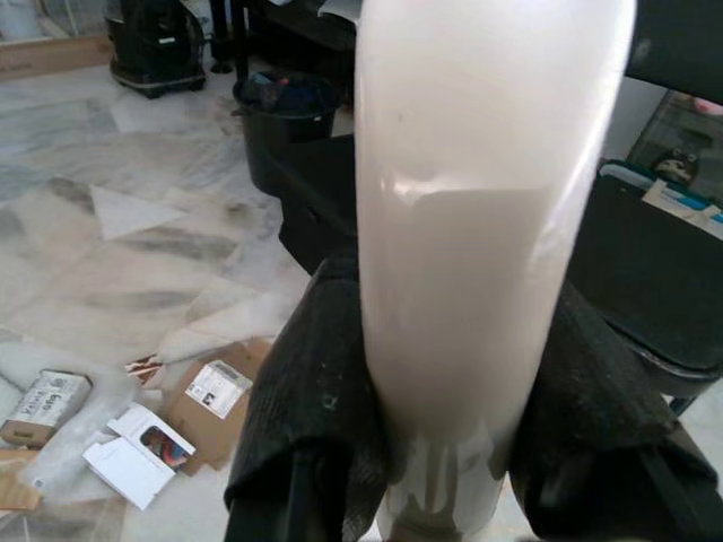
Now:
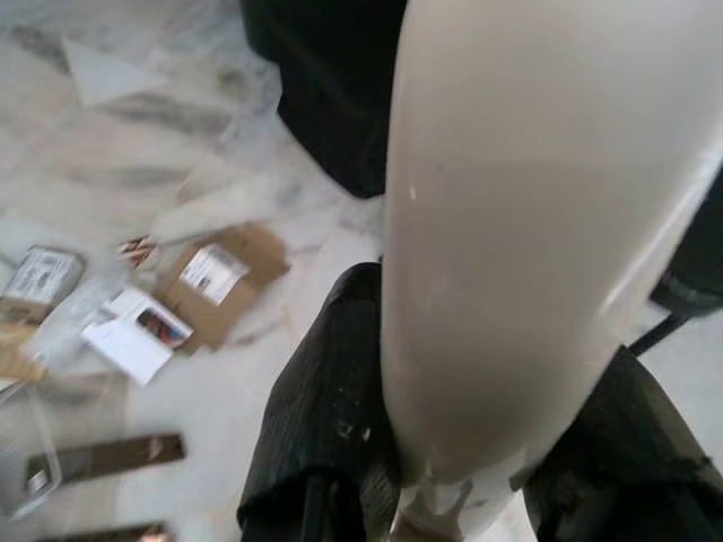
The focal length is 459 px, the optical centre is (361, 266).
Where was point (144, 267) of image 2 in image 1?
[150, 384]
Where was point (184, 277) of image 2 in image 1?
[189, 393]
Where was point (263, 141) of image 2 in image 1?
[266, 263]
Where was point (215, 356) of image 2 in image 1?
[218, 475]
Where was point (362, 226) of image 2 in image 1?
hidden
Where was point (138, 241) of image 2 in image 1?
[146, 360]
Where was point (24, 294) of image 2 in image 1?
[29, 417]
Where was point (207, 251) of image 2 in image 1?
[212, 366]
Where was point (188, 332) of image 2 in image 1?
[190, 450]
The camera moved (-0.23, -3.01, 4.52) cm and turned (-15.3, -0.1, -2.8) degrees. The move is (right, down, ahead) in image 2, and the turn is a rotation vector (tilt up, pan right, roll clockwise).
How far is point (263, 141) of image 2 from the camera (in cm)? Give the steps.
Same point in image 1: (266, 263)
Lens distortion: small
Without the rotation = (266, 263) rotated by (15.3, 0.1, 2.8) degrees = (266, 132)
Shift in y = 132 − 141 = -9 px, too small to triangulate
Estimated depth ≈ 100.3 cm
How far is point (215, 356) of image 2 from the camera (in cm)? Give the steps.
Same point in image 1: (218, 475)
Lens distortion: small
Without the rotation = (218, 475) rotated by (15.3, 0.1, 2.8) degrees = (223, 334)
Shift in y = 334 − 356 = -22 px
Pixels from centre = 334 − 266 = 68 px
Depth = (focal length × move down − pixels from centre × move ahead) ÷ shift = (459 × (-3.01) − 68 × 4.52) ÷ (-22) = (-1381.59 − 307.36) ÷ (-22) = -1688.95 ÷ (-22) = 76.8 cm
